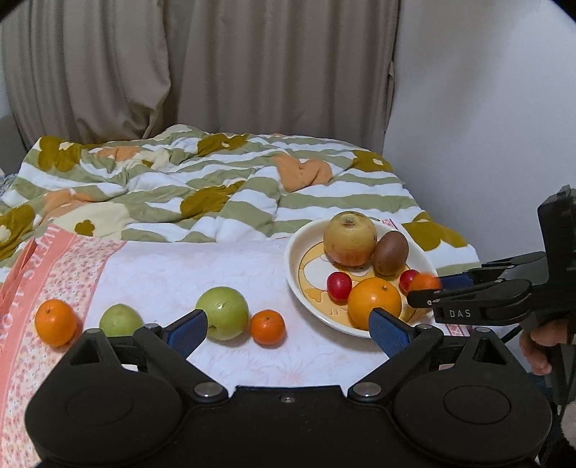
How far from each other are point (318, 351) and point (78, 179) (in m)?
1.003

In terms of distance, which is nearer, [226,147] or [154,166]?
[154,166]

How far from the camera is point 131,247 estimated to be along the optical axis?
0.375m

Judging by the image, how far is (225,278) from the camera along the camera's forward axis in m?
0.330

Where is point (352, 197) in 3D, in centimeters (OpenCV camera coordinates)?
(20.8, -17.6, 84.6)

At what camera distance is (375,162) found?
1.066 metres

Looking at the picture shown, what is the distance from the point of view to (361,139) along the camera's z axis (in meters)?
1.418

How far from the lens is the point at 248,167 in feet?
3.003

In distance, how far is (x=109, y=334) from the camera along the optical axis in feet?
0.701

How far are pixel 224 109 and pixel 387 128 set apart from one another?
858 mm

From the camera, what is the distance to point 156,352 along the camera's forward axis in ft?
0.258

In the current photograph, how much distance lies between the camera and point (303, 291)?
31.8 centimetres

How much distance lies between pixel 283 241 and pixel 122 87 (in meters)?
1.204

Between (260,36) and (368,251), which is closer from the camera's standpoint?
(368,251)

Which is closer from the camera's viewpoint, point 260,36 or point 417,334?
point 417,334

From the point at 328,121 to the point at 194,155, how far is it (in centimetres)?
77.7

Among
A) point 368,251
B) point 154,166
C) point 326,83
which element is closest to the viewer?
point 368,251

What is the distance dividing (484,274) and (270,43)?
1.318 m

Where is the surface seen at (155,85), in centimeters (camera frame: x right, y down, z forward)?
(-60.5, -75.8, 94.7)

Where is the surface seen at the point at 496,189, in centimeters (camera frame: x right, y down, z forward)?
(65.3, -19.5, 63.9)

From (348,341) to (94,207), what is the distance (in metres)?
0.792

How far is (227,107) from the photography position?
123.5cm

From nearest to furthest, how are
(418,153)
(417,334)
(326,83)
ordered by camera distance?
(417,334)
(418,153)
(326,83)
